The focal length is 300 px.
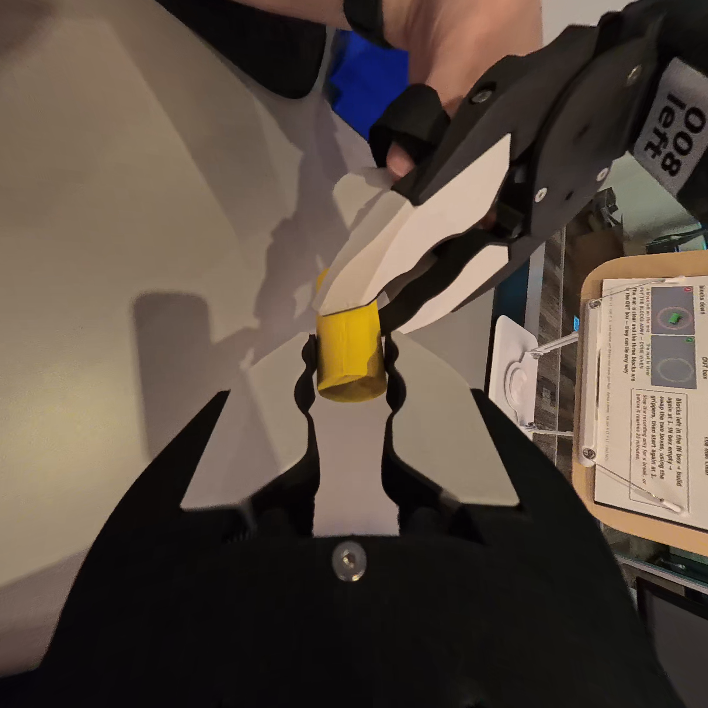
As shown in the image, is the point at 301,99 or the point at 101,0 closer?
the point at 101,0

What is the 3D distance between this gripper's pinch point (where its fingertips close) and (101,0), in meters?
0.302

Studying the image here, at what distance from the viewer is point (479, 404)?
0.089m

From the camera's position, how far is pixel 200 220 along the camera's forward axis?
0.238 metres

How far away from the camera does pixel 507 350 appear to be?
1.709 feet

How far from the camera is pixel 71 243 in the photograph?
0.629 ft

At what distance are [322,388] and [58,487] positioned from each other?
0.193 metres

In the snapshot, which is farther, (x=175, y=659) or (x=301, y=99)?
(x=301, y=99)

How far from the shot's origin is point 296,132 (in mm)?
294

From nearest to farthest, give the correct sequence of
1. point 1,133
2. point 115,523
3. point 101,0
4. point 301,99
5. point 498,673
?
1. point 498,673
2. point 115,523
3. point 1,133
4. point 101,0
5. point 301,99

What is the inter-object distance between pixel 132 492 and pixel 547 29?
3.444 meters

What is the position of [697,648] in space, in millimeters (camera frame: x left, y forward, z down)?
(-650, 562, 557)

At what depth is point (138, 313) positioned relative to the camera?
0.211 meters

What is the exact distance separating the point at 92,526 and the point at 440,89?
0.308 m

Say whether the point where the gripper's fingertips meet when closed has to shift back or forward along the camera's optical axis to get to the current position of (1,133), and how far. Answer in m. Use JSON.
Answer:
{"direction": "forward", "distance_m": 0.030}

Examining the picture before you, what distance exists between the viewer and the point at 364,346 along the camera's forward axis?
0.394 feet

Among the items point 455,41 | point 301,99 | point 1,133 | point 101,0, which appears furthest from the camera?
point 301,99

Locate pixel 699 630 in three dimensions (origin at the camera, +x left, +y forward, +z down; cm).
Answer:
(-65.1, 55.9, 52.1)

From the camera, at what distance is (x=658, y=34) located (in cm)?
10.3

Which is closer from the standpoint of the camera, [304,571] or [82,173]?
[304,571]

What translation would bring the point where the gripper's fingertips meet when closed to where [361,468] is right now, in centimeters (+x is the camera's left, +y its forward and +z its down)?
(-1.0, 17.9, 13.1)

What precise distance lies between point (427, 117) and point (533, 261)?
0.620 metres

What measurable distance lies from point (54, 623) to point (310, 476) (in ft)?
0.785

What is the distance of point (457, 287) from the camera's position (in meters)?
0.150

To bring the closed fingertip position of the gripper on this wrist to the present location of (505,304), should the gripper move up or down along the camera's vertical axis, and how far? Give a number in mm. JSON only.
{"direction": "up", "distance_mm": 83}

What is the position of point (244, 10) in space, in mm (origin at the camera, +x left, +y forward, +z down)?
(92, 248, -287)

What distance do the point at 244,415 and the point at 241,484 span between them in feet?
0.075
